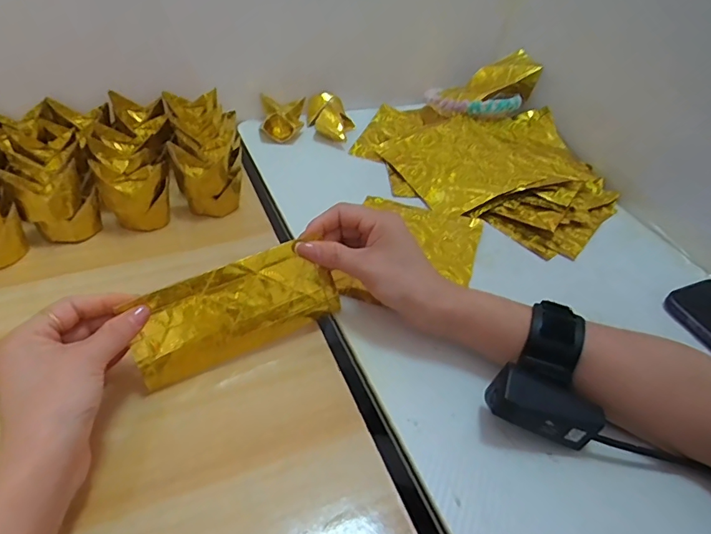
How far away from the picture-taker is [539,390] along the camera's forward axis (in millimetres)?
311

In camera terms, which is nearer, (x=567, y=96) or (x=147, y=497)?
(x=147, y=497)

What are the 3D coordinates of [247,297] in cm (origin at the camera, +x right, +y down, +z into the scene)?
(-7.8, 2.2, 34.9)

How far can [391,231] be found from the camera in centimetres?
35.6

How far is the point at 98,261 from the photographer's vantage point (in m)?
0.454

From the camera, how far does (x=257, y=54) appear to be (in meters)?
0.713

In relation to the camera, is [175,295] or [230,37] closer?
[175,295]

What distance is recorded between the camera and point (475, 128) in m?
0.599

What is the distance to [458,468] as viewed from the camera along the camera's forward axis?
30.9cm

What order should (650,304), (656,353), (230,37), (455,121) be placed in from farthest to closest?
1. (230,37)
2. (455,121)
3. (650,304)
4. (656,353)

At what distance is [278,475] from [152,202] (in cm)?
27.4

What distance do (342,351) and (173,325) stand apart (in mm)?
132

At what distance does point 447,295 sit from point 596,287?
19.2cm

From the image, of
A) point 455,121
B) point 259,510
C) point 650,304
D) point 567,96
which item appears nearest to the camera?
point 259,510

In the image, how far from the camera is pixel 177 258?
44.2 cm

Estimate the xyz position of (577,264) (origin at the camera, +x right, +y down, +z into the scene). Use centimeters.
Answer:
(21.8, -0.3, 47.2)

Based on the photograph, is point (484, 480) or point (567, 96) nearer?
point (484, 480)

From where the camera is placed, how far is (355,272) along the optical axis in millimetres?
355

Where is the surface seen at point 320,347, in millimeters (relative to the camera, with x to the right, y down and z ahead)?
(-27, 62, 374)

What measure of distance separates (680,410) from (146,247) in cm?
46.2

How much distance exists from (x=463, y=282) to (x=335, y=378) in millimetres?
156

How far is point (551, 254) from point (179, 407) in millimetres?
364

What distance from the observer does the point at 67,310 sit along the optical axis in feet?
0.969
